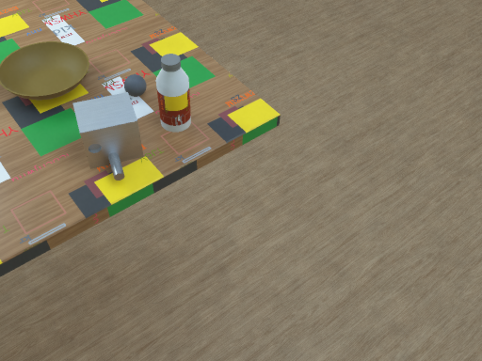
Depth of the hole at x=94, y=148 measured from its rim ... 0.7 centimetres
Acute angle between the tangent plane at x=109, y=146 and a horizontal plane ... 90°
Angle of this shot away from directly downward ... 40°
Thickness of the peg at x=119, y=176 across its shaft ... 1.6 centimetres
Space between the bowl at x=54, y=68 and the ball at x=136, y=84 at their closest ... 6.9 centimetres
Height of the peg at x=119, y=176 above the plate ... 4.6 centimetres
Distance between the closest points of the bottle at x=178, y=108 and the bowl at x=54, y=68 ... 15.5 centimetres
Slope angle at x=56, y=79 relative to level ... 0°
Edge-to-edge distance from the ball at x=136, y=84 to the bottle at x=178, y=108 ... 5.9 centimetres
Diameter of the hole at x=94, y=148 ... 2.0 centimetres
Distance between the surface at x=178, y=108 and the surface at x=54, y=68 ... 30.3 centimetres
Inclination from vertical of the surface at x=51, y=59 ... 55°
